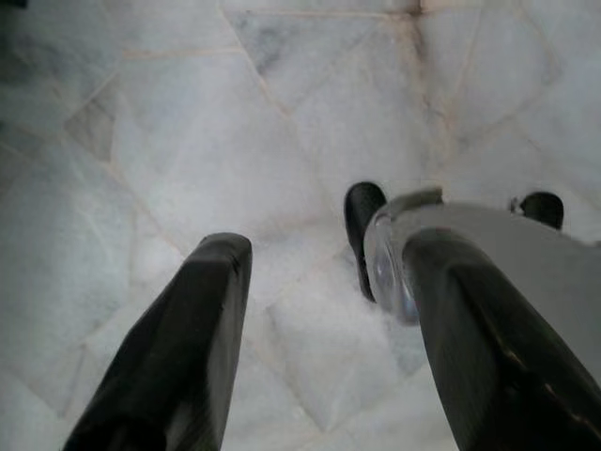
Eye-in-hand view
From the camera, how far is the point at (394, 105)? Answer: Roughly 60.2 cm.
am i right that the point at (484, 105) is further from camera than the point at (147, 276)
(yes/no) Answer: No
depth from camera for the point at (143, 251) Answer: Looks like 68.2 cm.
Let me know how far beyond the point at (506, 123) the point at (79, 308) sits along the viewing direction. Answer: About 11.2 cm further away.
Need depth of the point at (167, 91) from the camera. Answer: Its depth is about 64.4 cm.
